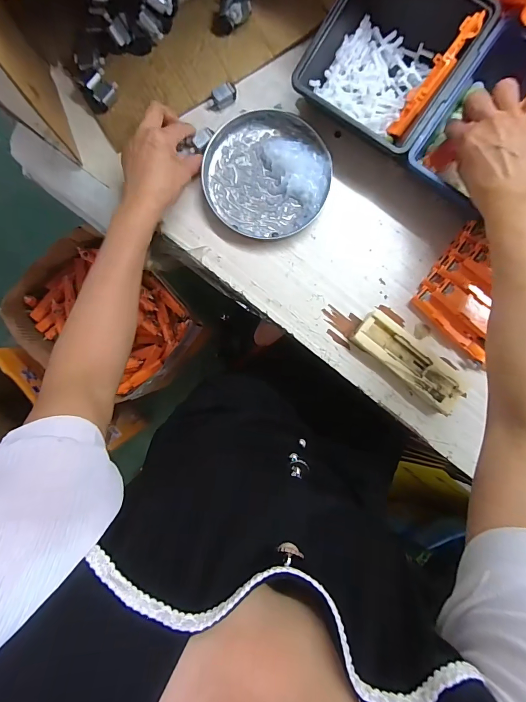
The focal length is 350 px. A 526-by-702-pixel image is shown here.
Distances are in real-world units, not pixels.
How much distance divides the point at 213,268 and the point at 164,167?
11.5 centimetres

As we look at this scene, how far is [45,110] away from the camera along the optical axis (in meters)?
0.33

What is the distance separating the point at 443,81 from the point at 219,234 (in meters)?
0.28

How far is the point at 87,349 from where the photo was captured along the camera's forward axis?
348 millimetres

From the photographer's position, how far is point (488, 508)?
244 mm

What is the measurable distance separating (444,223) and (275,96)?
25.4cm

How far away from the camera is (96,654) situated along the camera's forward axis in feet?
0.52

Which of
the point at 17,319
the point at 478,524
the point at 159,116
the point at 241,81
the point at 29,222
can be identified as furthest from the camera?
the point at 29,222

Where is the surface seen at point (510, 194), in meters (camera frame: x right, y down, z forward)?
(0.221, -0.140, 0.314)

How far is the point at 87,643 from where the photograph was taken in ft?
0.52

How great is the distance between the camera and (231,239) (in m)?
0.42

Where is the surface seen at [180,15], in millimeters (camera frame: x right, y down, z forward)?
(-96, -389, 408)

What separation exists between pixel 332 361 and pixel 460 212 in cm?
22.8

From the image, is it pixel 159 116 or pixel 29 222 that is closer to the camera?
pixel 159 116

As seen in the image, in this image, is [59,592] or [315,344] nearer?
[59,592]

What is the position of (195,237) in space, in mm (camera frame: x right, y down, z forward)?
(-81, -135, 418)

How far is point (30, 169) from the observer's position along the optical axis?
1.422 feet

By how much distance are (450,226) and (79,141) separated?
458 mm

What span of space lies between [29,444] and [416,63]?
54.7 centimetres

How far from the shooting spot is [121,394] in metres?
0.73

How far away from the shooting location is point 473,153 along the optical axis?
0.33 meters

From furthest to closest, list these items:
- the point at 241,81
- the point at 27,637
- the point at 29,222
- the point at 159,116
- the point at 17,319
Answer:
the point at 29,222 > the point at 17,319 > the point at 241,81 > the point at 159,116 > the point at 27,637

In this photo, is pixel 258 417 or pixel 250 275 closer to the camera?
pixel 250 275
